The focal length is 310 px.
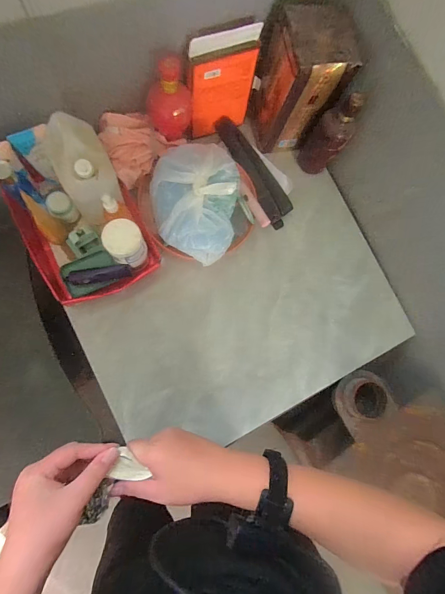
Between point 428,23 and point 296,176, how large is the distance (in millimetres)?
383

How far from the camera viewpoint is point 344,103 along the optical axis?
0.684m

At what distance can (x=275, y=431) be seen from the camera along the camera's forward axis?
3.909 ft

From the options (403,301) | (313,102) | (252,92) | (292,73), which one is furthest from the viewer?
(403,301)

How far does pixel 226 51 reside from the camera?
0.645m

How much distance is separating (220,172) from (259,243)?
22.3 centimetres

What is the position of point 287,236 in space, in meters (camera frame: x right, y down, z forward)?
(0.177, -0.166, 0.845)

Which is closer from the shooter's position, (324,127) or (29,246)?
(29,246)

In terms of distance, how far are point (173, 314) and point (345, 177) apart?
57.4cm

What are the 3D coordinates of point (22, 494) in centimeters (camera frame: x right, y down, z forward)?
(-18.7, 18.5, 29.0)

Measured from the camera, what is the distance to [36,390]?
0.816m

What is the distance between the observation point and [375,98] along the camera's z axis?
648mm

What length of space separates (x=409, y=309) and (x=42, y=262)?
946 millimetres

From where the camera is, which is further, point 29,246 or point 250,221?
point 250,221

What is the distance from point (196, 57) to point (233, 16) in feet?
0.326

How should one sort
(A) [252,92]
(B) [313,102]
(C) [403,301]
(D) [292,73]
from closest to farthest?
(D) [292,73], (B) [313,102], (A) [252,92], (C) [403,301]

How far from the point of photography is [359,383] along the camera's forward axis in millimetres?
797

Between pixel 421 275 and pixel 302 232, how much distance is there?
32.2 centimetres

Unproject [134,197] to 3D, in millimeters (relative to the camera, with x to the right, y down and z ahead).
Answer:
(-217, -246, 763)

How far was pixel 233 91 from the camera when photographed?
744 mm

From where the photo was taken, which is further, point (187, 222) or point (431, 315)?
point (431, 315)

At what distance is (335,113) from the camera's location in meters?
0.707

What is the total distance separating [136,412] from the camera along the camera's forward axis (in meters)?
0.728
